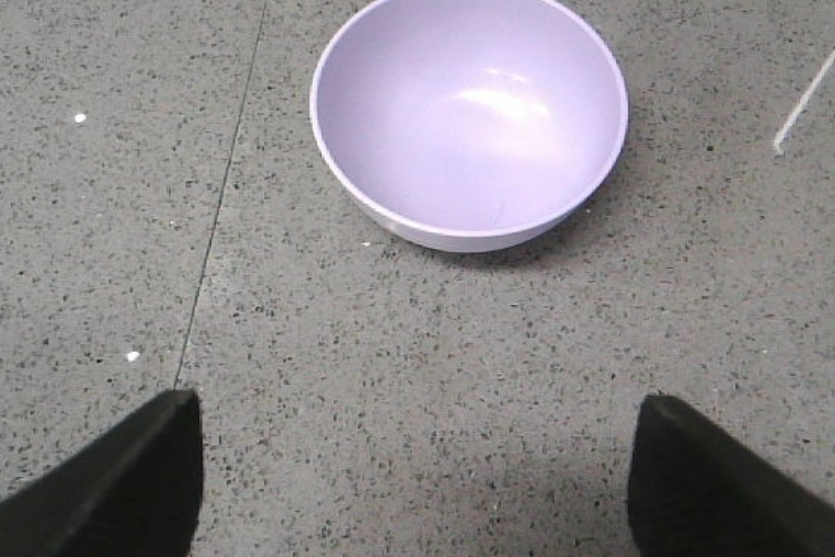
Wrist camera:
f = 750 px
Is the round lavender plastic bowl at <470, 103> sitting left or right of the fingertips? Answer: Going by the photo, right.
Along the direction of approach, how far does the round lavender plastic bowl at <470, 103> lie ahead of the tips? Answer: It's 0.27 metres.
